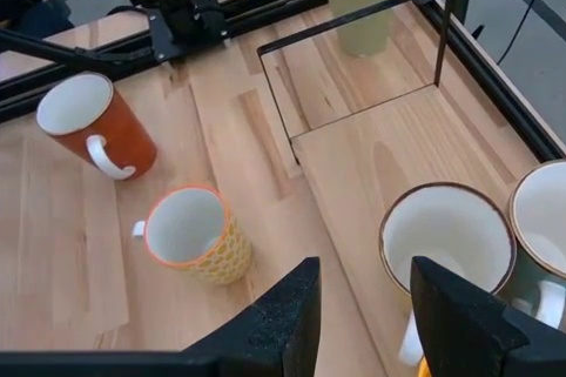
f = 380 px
is the white mug @ (x=445, y=226) close enough for the fingertips if they can only reach 90 millimetres?
Answer:
No.
From the camera's view, to reach the yellow dotted mug @ (x=197, y=242), which way must the white mug @ (x=445, y=226) travel horizontally?
Answer:
Left.
i need to know: does the yellow dotted mug @ (x=197, y=242) go farther from the camera or closer to the camera when it's moved to the white mug @ (x=445, y=226)?
Answer:
Closer.
